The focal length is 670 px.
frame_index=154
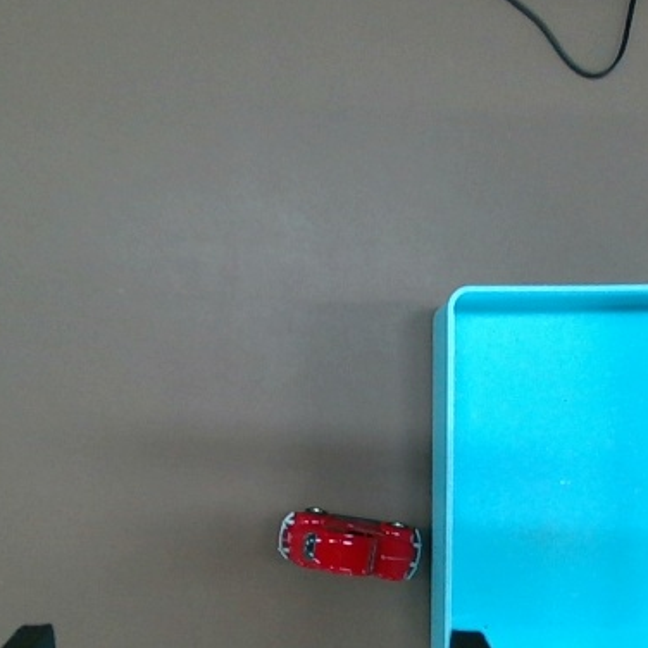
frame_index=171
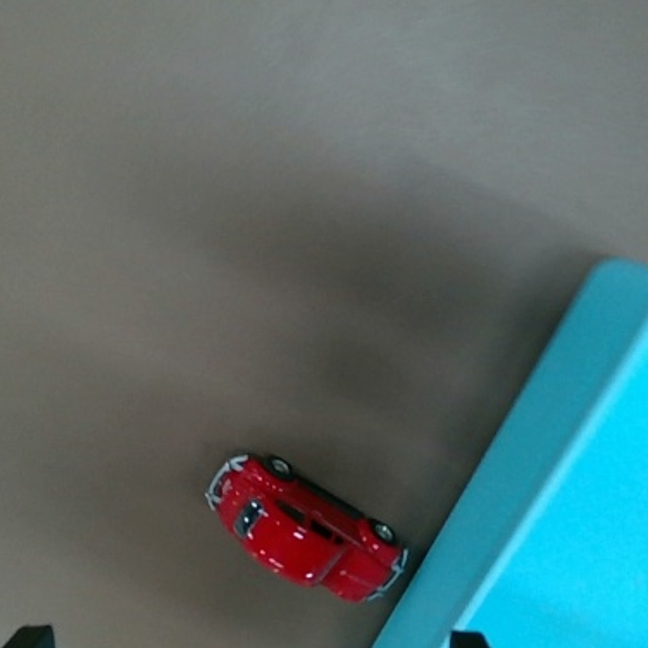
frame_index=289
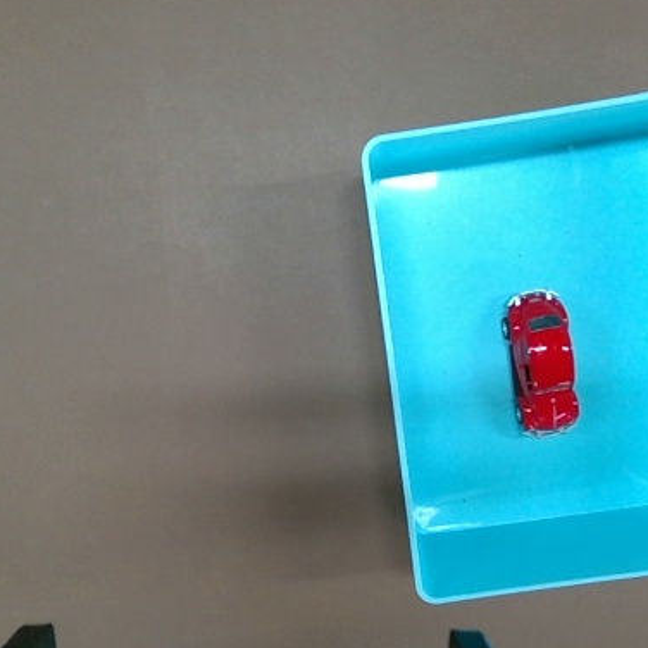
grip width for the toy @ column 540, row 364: 4.5 cm.
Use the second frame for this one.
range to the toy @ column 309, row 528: 34.7 cm.
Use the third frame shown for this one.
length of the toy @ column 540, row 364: 10.9 cm.
